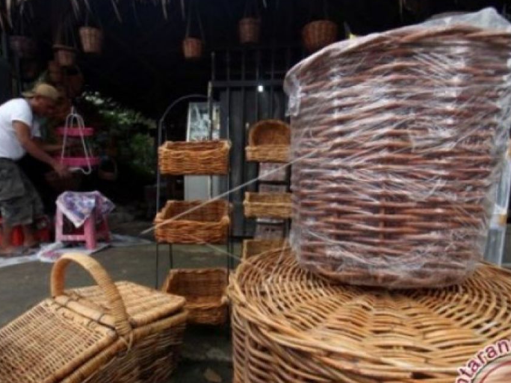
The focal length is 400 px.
what's the real distance the point at x=265, y=65 to the black metal stand @ x=210, y=178
Around 1.09 m.
what's the real distance the point at x=446, y=227 to the point at x=243, y=64
Around 2.02 m.
closer one? the black metal stand @ x=210, y=178 / the point at x=488, y=376
Closer: the point at x=488, y=376
Okay, the point at x=446, y=227 versus the point at x=265, y=65: which one's closer to the camera?
That's the point at x=446, y=227.
How far away from the viewer does the point at x=243, y=64 sit?
Close to 2.39 m.
